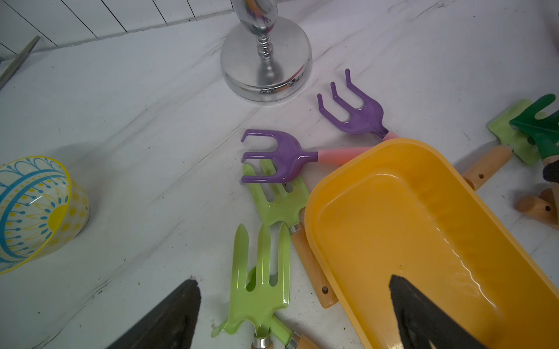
Q1. What's the along-axis gap between the gripper tips and the green hand fork near (282, 210), in millimeters? No need to be exact. Just the number.
A1. 137

Q2. hand lined up w/ the green hand fork near (282, 210) to within 30 millimeters? Yes or no?
A2. No.

